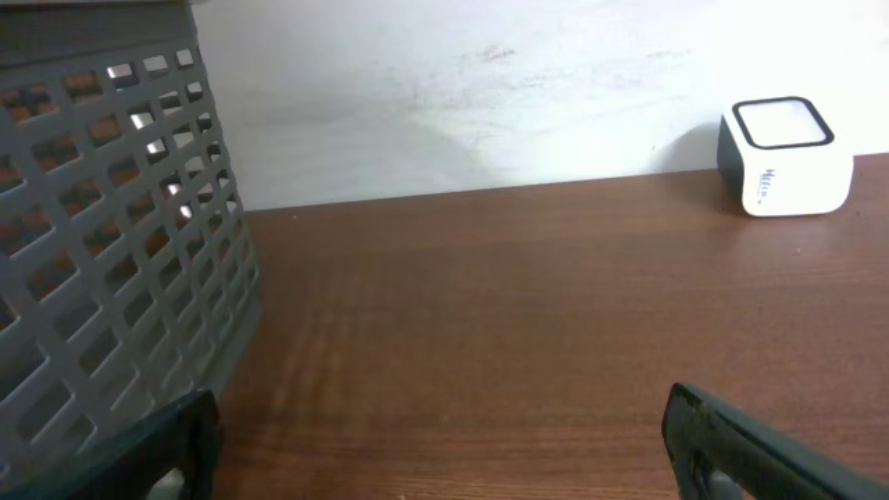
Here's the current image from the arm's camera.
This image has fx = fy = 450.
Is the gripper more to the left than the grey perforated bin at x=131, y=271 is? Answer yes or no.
No.
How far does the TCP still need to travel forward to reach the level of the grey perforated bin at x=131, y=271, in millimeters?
154 millimeters.
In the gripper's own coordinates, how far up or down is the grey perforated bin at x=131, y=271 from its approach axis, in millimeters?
Down 51 millimeters.
